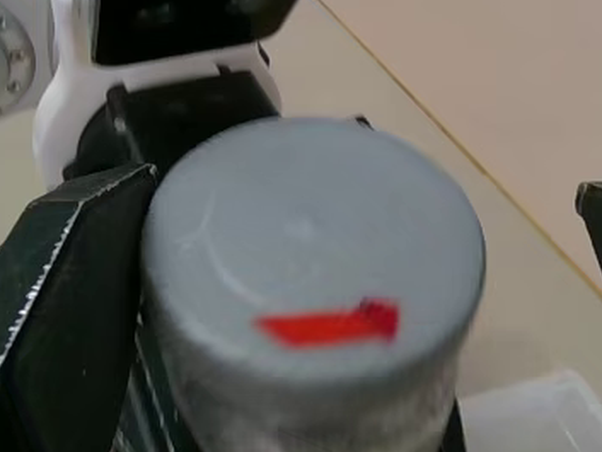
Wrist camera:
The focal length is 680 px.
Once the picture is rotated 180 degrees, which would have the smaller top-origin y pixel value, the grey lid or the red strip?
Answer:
the red strip
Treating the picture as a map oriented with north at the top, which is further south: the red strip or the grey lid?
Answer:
the red strip
